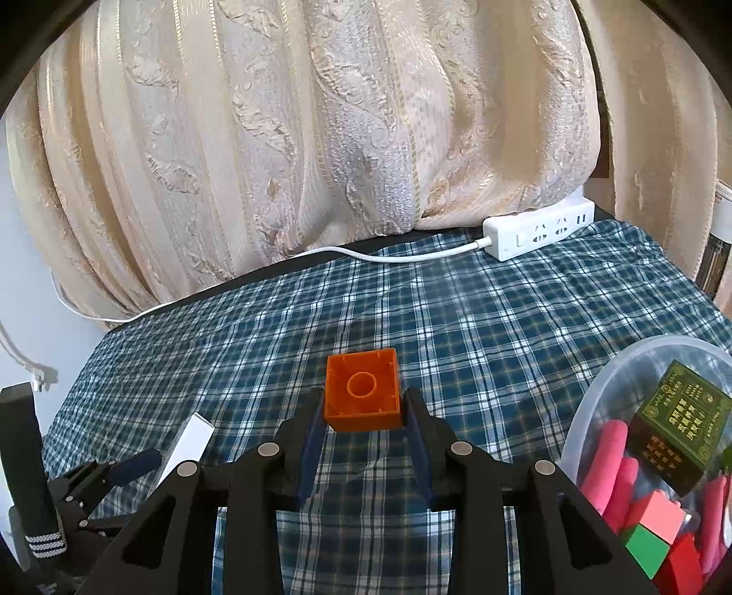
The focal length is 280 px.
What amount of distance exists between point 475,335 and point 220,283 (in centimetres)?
46.2

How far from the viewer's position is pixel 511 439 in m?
0.147

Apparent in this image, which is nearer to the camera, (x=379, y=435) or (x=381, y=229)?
(x=379, y=435)

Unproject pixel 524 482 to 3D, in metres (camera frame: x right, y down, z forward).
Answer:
(0.045, 0.046, 0.062)

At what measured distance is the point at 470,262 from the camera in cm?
30.5

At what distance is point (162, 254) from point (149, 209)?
0.321 ft

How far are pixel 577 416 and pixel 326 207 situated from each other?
1.153ft

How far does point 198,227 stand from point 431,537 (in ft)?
1.648

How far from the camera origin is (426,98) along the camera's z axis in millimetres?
238

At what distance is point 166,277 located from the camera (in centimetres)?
45.8

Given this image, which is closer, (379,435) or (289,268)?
(379,435)

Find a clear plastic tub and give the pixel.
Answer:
(641, 366)

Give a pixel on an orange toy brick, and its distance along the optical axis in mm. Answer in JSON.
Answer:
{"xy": [362, 396], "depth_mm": 108}

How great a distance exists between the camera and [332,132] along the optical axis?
0.245 m

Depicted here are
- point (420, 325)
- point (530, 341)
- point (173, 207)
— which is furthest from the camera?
point (173, 207)

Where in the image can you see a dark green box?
(672,425)

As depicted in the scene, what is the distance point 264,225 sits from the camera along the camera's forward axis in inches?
15.23

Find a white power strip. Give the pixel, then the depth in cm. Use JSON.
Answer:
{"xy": [539, 234], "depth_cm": 27.8}

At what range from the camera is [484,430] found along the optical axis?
159mm

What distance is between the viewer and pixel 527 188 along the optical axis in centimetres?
24.0

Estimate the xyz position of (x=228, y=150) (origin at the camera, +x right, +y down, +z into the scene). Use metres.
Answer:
(-0.199, -0.244, 0.311)
